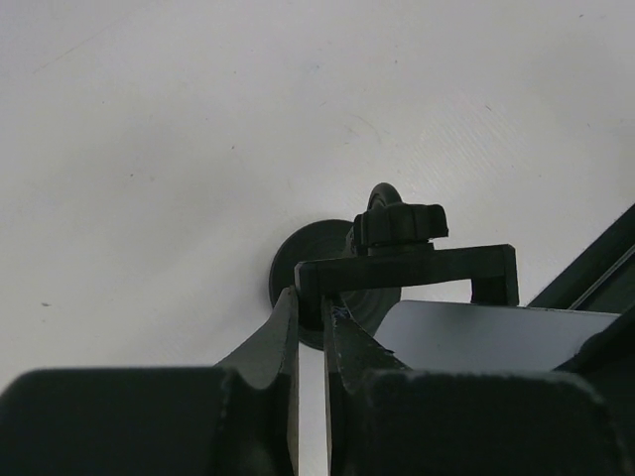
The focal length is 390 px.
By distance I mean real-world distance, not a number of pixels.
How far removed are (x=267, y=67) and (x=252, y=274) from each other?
0.189m

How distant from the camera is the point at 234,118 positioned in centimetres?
34.7

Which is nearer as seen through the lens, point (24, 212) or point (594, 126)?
point (24, 212)

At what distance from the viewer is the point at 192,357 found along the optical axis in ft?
1.060

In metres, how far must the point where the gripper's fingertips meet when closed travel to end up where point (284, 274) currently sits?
0.175

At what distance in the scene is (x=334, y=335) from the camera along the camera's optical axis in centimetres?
9.1

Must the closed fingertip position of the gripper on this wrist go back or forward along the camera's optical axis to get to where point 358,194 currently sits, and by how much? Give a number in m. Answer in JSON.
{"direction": "forward", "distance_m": 0.203}

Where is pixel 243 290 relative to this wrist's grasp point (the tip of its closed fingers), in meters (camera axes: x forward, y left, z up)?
(0.184, 0.063, -0.022)

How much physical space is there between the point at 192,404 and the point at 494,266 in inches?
4.85

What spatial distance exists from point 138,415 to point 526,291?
39.2 cm

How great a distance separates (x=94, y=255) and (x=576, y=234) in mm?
440

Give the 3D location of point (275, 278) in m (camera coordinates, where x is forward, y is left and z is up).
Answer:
(0.323, 0.037, -0.028)

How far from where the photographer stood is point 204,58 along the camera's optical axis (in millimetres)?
350

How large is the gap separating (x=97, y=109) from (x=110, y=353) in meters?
0.208

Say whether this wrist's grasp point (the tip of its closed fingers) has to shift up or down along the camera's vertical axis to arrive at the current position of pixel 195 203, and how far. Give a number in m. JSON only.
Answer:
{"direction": "up", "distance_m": 0.052}

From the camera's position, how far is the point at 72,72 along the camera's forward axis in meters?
0.335

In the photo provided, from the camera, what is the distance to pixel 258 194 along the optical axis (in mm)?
343

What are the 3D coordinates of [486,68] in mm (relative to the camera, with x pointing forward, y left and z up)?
(379, -164, 172)

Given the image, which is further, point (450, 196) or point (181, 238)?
point (450, 196)

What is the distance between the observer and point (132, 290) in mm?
323

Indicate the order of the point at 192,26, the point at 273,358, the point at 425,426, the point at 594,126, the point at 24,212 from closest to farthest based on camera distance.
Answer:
the point at 425,426 < the point at 273,358 < the point at 24,212 < the point at 192,26 < the point at 594,126

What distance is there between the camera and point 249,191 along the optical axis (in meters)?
0.342

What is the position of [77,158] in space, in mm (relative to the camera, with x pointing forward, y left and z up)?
(329, 206, 73)

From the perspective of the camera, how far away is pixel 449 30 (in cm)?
37.9

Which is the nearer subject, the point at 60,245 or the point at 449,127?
the point at 60,245

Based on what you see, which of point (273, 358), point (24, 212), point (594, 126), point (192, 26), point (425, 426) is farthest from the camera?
point (594, 126)

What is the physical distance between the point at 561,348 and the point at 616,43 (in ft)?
1.476
